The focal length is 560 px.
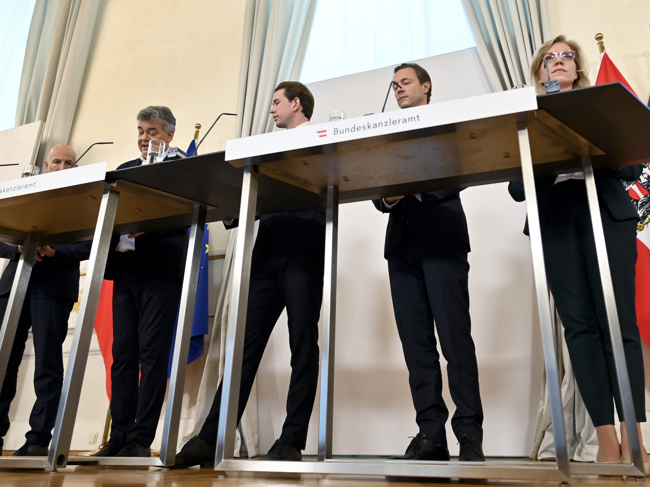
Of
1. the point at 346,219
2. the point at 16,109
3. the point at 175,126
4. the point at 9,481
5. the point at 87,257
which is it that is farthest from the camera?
the point at 16,109

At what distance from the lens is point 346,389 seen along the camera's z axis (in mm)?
2562

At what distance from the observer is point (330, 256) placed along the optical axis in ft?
5.32

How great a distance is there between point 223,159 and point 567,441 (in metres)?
1.55

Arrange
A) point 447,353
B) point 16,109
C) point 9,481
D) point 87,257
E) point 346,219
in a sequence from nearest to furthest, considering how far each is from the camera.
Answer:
point 9,481 → point 447,353 → point 87,257 → point 346,219 → point 16,109

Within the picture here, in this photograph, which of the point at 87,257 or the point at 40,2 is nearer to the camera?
the point at 87,257

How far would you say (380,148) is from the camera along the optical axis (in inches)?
53.2

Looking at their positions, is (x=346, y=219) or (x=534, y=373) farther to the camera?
(x=346, y=219)

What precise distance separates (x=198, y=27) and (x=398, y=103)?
2.48 m

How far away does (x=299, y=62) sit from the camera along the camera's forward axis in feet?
10.9

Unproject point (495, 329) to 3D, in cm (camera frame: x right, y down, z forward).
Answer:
(74, 37, 239)

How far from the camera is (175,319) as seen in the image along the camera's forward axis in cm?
207

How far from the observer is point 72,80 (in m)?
4.04

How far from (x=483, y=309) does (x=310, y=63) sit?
6.02 ft

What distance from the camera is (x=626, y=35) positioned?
257cm

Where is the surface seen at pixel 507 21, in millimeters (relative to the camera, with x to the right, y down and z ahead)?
(924, -1121, 2807)

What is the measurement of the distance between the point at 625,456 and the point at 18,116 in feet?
14.1

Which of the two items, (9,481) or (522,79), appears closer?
(9,481)

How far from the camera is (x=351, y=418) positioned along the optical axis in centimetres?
251

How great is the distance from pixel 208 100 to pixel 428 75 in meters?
1.86

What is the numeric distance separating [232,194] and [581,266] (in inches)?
40.7

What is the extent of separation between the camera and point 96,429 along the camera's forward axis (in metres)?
3.06

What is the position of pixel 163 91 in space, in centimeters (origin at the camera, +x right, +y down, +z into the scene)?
(-109, -103, 377)
